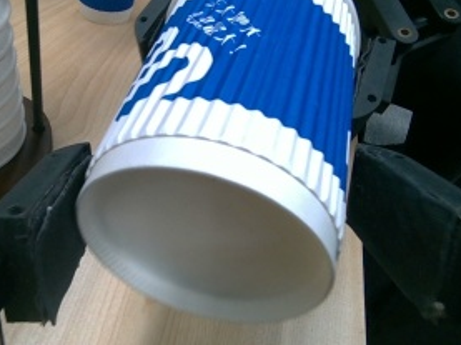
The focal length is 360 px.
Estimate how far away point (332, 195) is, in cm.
6.4
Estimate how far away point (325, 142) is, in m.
0.069
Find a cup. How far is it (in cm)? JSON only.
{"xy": [213, 197], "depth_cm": 6.1}
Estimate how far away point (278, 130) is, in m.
0.063
